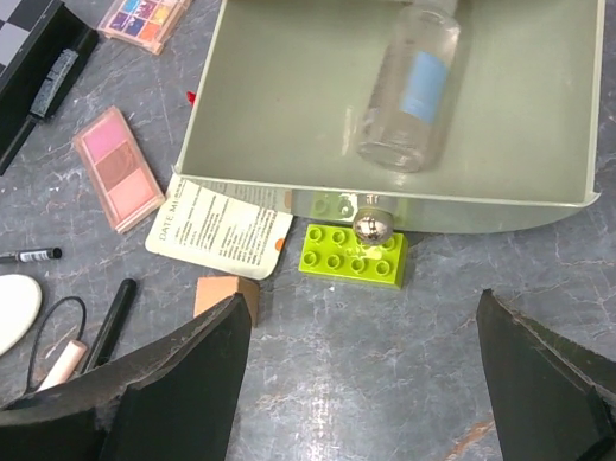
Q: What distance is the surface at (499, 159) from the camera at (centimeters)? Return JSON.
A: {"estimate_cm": 28.6}
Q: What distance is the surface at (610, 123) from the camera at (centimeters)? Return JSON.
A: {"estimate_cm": 29.9}
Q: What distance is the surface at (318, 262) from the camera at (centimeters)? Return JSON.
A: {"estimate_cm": 32.4}
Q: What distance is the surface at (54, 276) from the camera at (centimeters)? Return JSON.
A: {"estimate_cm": 42.8}
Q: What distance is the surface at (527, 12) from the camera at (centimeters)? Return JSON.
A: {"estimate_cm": 28.8}
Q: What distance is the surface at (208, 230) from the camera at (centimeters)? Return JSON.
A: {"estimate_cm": 38.0}
